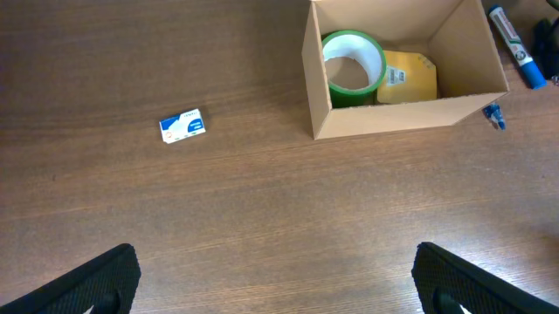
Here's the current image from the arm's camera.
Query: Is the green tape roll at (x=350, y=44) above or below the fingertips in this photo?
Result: above
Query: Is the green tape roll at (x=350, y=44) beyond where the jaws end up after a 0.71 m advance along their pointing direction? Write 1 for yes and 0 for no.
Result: 0
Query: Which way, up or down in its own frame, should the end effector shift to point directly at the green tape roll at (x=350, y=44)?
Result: up
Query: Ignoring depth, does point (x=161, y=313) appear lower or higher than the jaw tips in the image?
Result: lower
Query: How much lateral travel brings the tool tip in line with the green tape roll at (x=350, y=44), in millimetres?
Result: right 92
